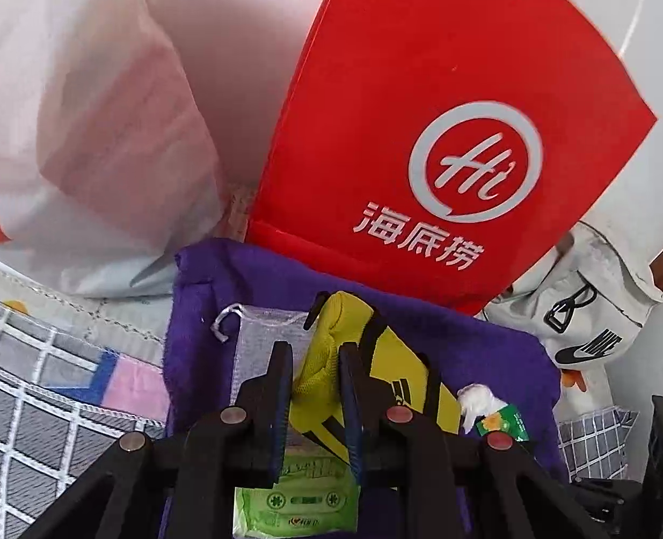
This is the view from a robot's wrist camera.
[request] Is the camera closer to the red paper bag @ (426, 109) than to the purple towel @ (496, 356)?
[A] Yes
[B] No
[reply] [A]
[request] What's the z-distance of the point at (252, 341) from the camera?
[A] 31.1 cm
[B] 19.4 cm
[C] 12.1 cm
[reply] [B]
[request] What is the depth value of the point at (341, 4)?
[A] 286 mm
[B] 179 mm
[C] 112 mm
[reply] [C]
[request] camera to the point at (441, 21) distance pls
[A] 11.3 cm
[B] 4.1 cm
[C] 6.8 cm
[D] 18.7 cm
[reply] [A]
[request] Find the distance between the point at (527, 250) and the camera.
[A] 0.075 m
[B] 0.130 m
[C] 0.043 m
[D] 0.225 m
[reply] [D]
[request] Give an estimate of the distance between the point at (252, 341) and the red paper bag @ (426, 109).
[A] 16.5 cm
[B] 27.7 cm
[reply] [A]
